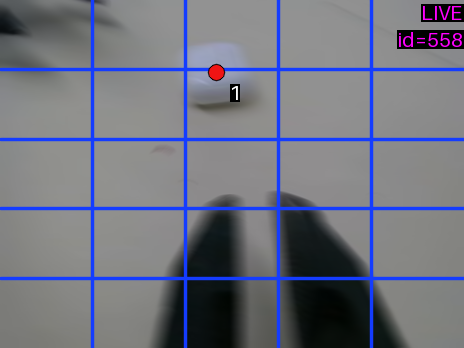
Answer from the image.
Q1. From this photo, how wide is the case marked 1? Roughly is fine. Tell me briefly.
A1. 4 cm

